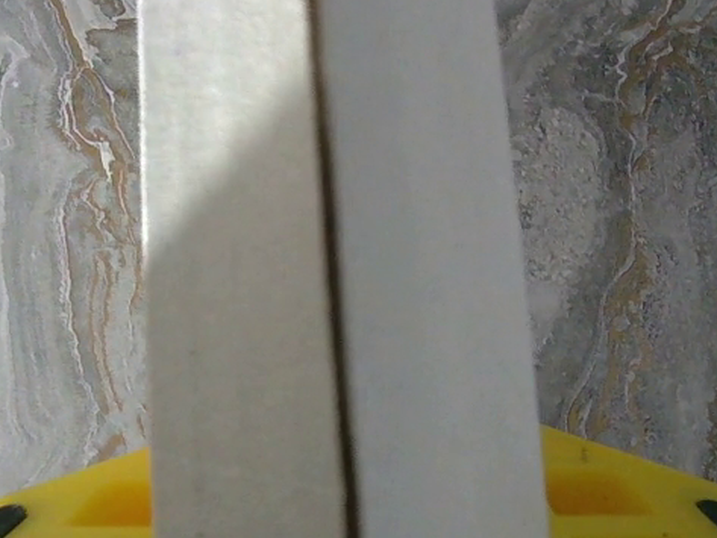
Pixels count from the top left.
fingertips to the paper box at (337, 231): 0.051m
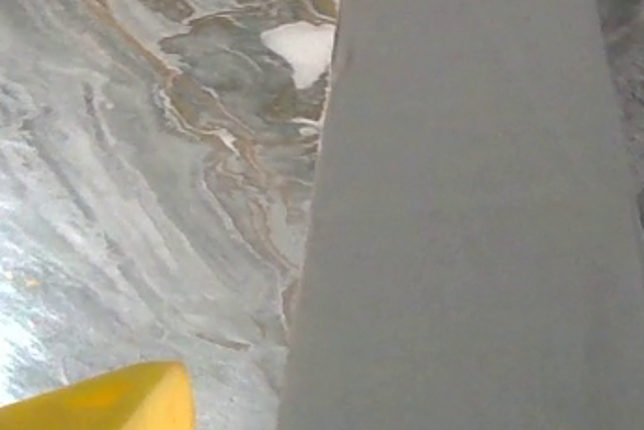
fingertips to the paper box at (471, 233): 0.034m
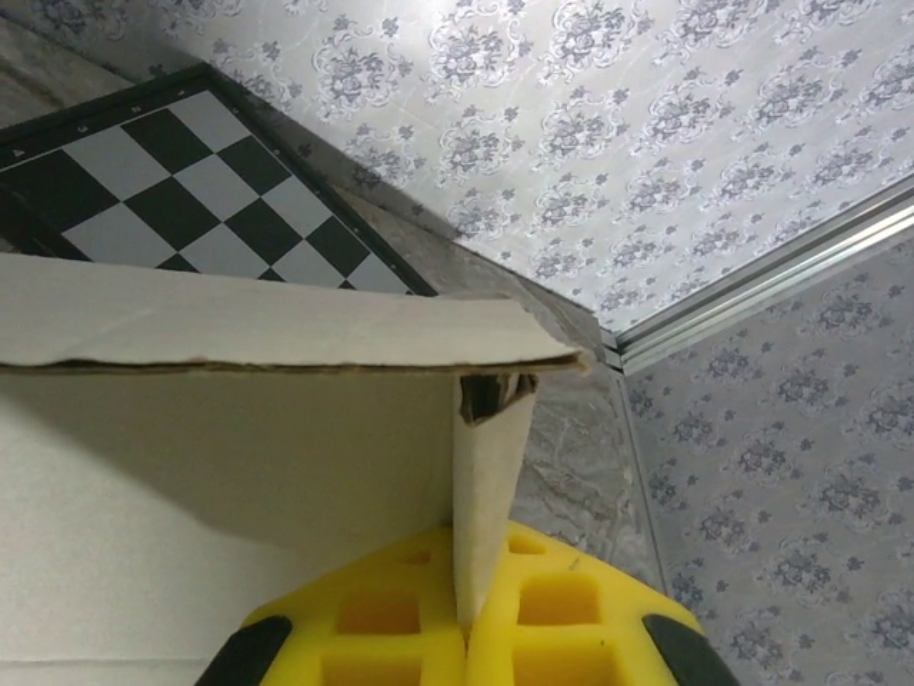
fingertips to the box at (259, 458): 0.044m
